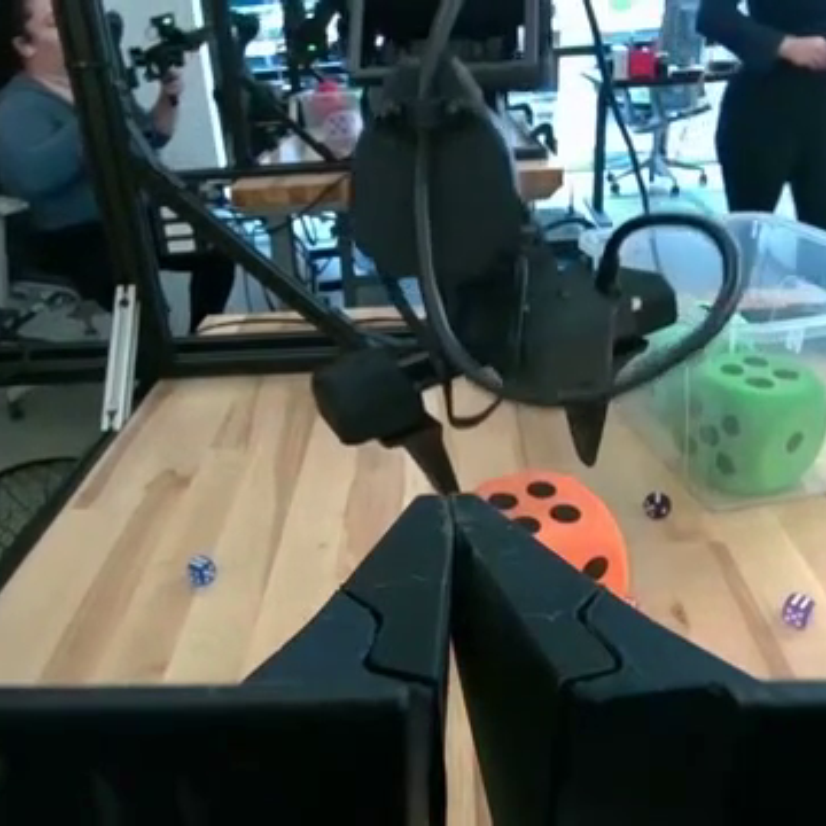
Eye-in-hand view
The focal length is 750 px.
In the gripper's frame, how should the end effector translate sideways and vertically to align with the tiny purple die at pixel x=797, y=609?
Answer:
224 millimeters right, then 204 millimeters down
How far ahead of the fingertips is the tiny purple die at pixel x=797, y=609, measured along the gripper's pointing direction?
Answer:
265 millimeters
